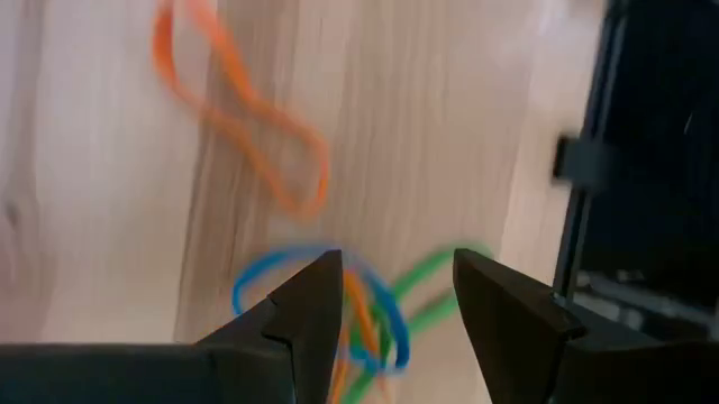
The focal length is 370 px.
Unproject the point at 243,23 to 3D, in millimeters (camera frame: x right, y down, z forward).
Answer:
(-39, -60, 119)

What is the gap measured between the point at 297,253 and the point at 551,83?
0.149 metres

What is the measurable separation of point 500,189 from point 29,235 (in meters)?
0.176

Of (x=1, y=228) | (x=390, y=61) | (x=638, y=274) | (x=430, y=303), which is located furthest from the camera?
(x=638, y=274)

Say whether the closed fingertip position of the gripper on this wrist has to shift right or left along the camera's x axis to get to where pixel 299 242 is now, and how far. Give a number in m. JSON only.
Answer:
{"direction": "left", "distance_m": 0.034}

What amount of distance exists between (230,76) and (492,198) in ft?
0.407

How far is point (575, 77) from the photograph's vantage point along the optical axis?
0.187 meters

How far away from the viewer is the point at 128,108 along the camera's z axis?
10.8 centimetres

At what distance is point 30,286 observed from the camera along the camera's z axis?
0.103m

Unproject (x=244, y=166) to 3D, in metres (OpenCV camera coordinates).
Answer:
(-0.040, -0.013, 0.124)

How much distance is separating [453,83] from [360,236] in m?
0.077

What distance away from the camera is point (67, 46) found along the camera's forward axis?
10.1cm

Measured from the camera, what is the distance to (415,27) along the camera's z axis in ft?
0.476

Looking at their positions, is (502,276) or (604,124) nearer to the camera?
(502,276)

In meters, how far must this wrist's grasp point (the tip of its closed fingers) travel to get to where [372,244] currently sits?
0.039

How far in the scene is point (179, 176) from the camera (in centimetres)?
11.6

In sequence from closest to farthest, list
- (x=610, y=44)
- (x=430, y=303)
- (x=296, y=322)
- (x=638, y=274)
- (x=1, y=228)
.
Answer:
1. (x=296, y=322)
2. (x=1, y=228)
3. (x=430, y=303)
4. (x=610, y=44)
5. (x=638, y=274)

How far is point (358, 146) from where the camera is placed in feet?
0.463

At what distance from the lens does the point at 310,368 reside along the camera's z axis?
7.5 centimetres

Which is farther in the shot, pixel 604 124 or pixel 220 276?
pixel 604 124

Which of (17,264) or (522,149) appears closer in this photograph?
(17,264)

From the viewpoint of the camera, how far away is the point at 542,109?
18.0 cm

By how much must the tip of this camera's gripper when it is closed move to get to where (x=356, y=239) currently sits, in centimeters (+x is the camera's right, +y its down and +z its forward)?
(-1.2, -0.6, 3.6)

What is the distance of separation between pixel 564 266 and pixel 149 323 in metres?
0.198

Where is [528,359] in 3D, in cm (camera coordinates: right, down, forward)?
(3.1, 2.8, 6.7)

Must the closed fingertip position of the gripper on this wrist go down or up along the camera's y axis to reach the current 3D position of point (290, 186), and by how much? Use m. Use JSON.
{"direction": "up", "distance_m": 0.026}
